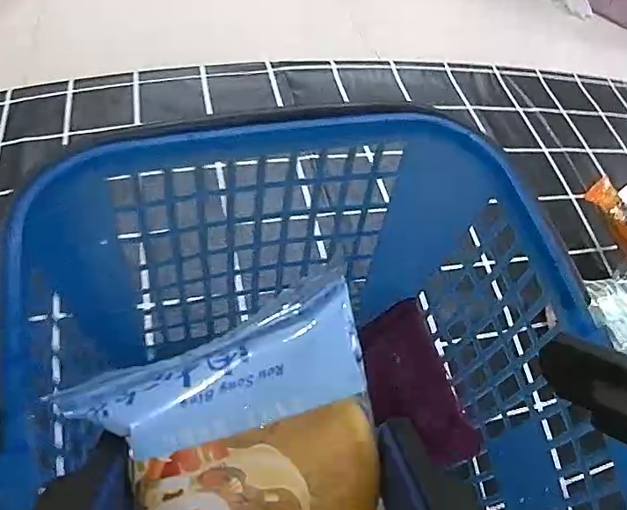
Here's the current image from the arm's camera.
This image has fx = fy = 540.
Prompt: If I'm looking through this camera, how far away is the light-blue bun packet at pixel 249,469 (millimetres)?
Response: 96 millimetres.

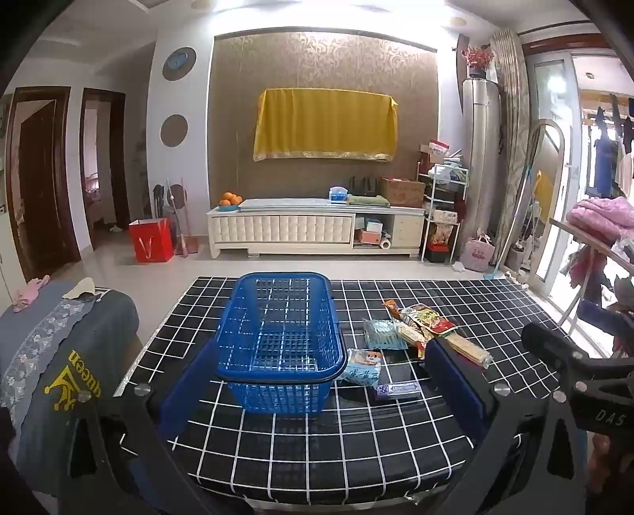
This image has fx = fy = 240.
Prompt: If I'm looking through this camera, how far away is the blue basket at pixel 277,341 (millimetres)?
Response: 469 millimetres.

